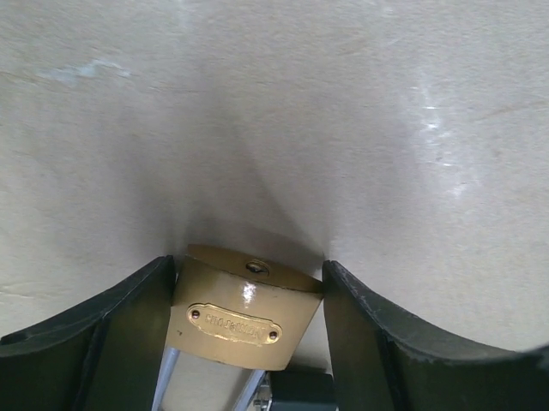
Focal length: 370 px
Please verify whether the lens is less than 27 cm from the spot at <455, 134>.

yes

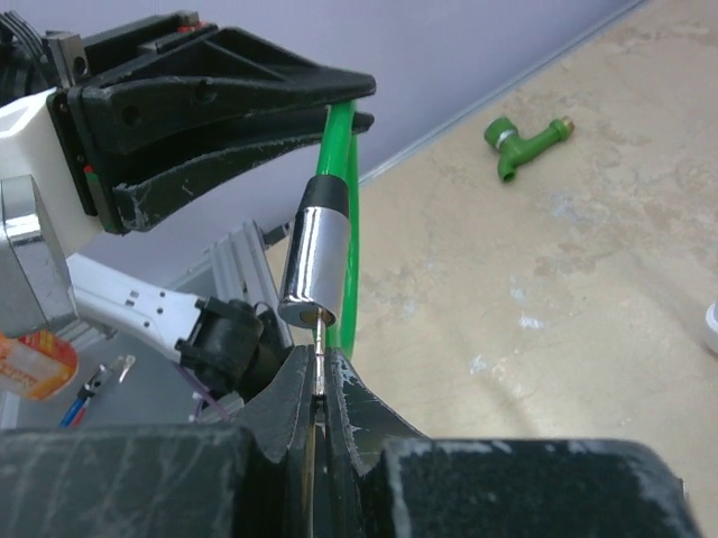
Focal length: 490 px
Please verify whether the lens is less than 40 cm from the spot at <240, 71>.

yes

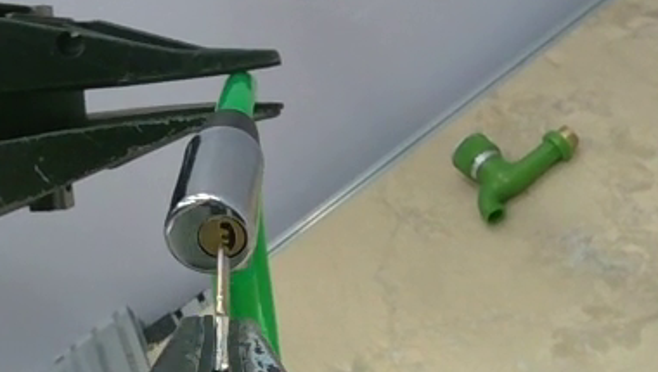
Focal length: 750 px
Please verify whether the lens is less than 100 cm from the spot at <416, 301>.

yes

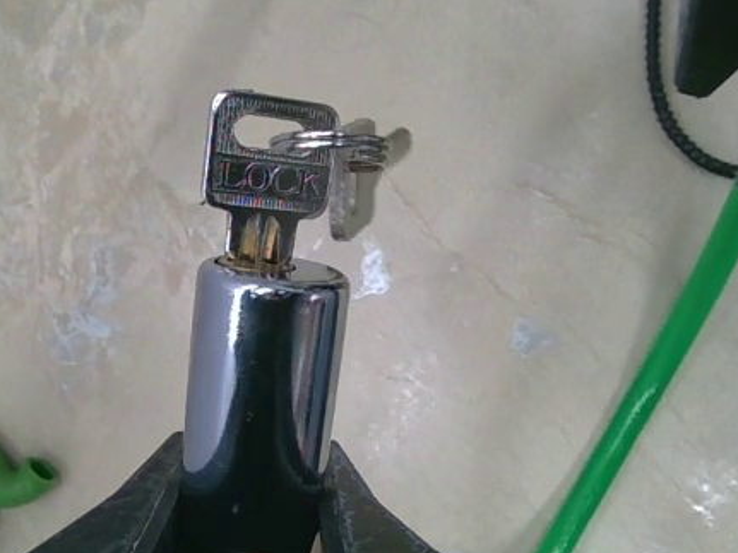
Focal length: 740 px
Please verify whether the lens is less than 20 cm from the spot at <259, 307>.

yes

